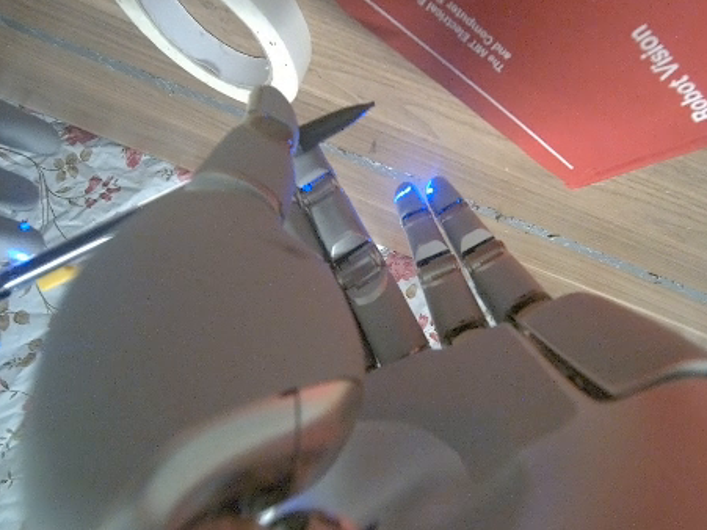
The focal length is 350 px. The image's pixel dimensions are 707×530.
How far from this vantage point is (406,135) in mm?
280

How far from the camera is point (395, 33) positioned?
0.478 ft

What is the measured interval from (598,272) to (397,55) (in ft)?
1.04

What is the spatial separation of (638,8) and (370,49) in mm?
147

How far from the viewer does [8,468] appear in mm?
559

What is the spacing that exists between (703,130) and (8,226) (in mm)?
278

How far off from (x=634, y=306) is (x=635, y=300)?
0.03 metres

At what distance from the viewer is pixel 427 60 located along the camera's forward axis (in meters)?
0.15

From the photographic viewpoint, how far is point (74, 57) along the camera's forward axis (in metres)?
0.40

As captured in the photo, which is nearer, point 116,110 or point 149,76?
point 149,76

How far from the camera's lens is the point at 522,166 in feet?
0.83

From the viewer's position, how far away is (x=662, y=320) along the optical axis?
41.5 cm

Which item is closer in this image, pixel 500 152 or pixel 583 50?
pixel 583 50

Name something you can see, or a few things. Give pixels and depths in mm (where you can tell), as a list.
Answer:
- notebook [615,57]: 115 mm
- thin rod [57,261]

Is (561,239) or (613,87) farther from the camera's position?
(561,239)

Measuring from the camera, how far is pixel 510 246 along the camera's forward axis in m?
0.39

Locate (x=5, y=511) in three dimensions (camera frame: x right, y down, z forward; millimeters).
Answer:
(-463, 308, 545)

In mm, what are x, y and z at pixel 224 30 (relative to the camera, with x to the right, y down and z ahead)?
(-85, -146, 254)
